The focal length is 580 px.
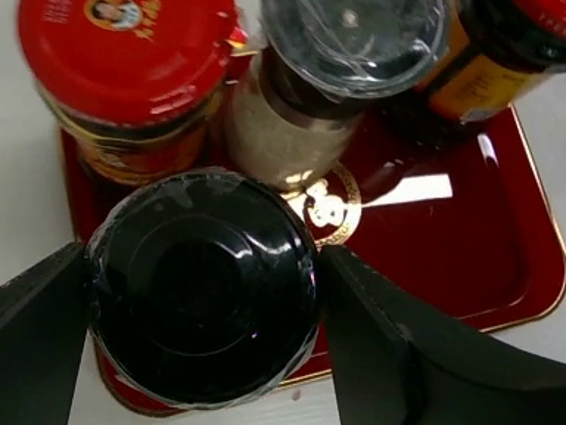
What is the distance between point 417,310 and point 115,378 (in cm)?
19.8

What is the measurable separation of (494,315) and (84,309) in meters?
0.235

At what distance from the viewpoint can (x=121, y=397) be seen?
257 mm

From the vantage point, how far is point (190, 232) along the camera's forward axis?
5.29 inches

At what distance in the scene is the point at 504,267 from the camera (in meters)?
0.319

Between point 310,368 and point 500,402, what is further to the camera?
point 310,368

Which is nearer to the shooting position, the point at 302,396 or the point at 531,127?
the point at 302,396

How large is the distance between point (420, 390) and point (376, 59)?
4.94 inches

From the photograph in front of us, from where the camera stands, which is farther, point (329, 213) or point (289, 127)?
point (329, 213)

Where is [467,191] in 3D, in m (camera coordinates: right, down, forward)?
(0.100, -0.012, 0.324)

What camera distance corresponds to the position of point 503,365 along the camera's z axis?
0.074 m

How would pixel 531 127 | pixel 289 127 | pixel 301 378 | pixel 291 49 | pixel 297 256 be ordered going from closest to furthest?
pixel 297 256, pixel 291 49, pixel 289 127, pixel 301 378, pixel 531 127

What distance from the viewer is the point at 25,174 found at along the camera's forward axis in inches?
11.04

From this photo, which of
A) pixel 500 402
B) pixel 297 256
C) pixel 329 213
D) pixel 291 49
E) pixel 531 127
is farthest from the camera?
pixel 531 127

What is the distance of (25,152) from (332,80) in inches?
7.16

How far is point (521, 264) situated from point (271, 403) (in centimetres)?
15.2

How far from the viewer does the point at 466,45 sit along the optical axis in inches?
9.19

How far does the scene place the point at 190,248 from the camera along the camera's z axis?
13.3 centimetres

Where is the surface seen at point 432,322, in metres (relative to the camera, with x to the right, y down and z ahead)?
(0.024, 0.017, 0.095)

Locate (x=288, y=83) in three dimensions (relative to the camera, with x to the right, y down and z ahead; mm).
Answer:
(1, -43, 193)

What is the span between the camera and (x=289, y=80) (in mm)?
189

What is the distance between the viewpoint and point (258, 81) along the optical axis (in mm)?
223

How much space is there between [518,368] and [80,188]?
0.239 m
